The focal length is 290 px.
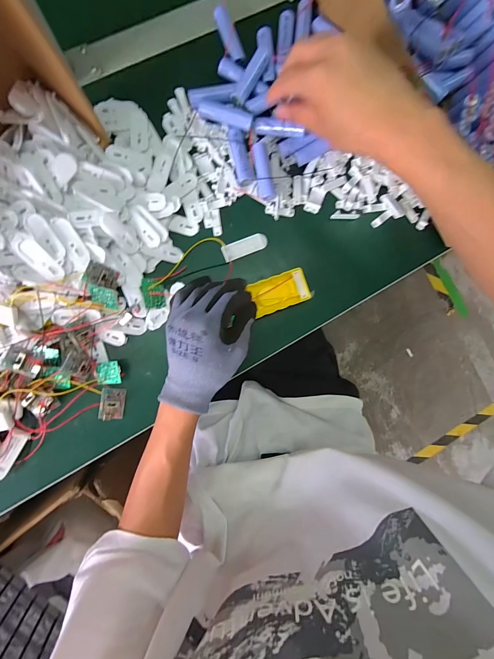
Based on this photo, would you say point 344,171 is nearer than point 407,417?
Yes

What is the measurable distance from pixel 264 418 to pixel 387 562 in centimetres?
23.3

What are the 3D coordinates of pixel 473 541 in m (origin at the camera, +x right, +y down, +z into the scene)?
(0.164, 0.154, 0.211)

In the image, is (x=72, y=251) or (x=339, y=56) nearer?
(x=339, y=56)

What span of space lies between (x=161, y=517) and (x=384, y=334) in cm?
111.2

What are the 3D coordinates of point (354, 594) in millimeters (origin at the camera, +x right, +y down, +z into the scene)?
(85, 208, 228)

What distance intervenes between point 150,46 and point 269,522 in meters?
0.601

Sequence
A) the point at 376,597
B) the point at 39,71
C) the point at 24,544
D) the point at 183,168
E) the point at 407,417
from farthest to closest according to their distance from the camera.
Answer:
the point at 407,417, the point at 24,544, the point at 183,168, the point at 39,71, the point at 376,597

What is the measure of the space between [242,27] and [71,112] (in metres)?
0.233

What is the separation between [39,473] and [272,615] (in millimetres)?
299

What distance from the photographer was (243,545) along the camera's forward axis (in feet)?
1.186

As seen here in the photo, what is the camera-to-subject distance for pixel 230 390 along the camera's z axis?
1.586 ft

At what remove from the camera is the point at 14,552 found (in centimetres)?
66.8

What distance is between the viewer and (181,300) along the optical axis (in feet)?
1.060

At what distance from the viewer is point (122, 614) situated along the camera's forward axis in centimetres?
26.6

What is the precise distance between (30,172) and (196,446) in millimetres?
392

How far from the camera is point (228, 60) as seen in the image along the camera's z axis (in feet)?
1.151

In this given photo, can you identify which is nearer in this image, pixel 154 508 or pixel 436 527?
pixel 436 527

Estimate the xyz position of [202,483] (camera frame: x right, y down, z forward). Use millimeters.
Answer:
(-62, 215, 407)

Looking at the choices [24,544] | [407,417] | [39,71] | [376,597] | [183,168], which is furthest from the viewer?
[407,417]

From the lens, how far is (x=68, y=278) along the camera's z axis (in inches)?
12.37

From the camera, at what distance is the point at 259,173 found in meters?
0.356

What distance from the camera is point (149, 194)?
13.19 inches
